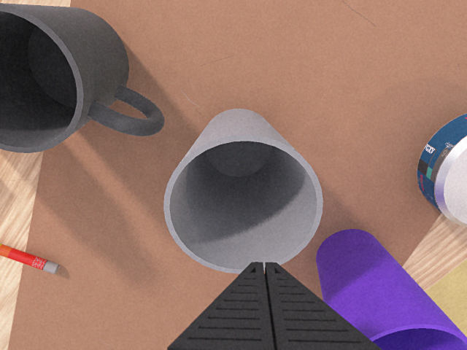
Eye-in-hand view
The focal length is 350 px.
Left/right offset of the mug at (51, 80) with respect to the end effector?
Left: 140mm

Lateral shift needed to align the end effector with the cup at (381, 295)?
Right: 80mm

How much further along its pointing direction must the tool tip go to reach the level of the cup at (381, 295)?
~67mm

Moving forward 200mm along where it's aimed, does the hand stay short of pixel (228, 115)?
No

For pointing straight at the mug at (51, 80), is the needed shift up or down in the camera frame?
Up

Could you estimate how far the cup at (242, 195) is from the fingertips of the gripper?
~123mm

Approach-axis distance from fingertips to the mug at (51, 80), please.
~141mm

